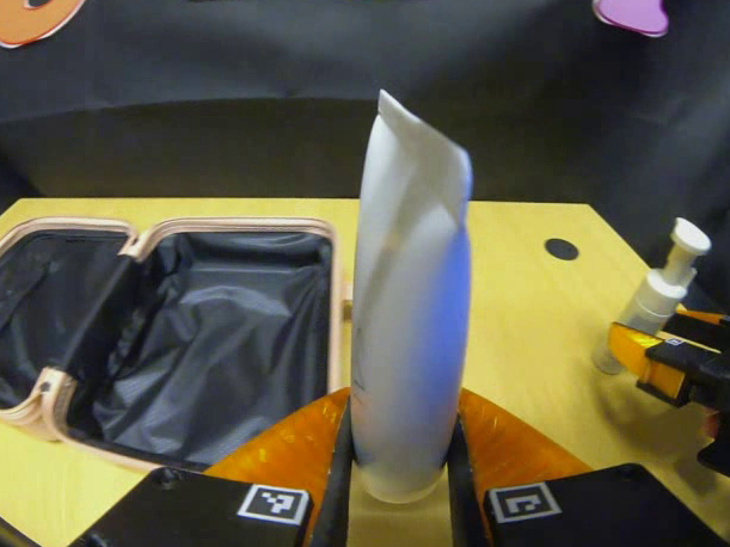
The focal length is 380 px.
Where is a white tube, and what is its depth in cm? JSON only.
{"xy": [417, 171], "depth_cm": 8.2}
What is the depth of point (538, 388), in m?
0.313
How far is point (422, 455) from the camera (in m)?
0.096
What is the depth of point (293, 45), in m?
0.389
